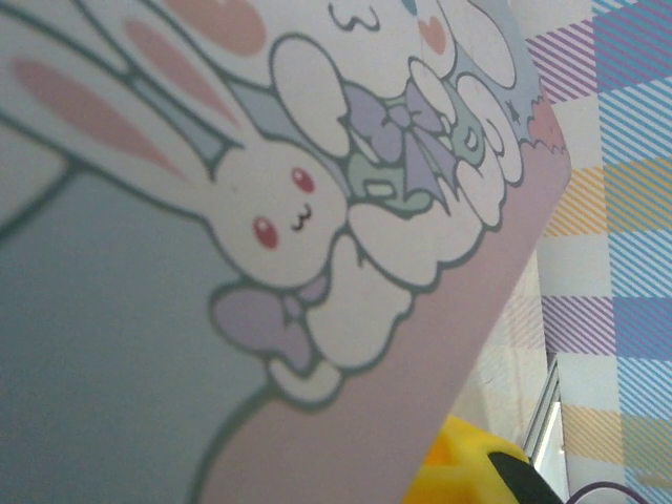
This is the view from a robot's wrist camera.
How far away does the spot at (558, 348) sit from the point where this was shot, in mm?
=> ~609 millimetres
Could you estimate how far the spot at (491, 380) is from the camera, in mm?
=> ~371 millimetres
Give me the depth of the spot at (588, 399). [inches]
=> ~23.7 inches
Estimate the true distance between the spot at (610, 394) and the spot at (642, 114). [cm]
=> ~38.0 centimetres
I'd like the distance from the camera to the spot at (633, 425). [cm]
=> ~57.7 centimetres
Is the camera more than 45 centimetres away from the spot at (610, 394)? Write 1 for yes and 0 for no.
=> 1
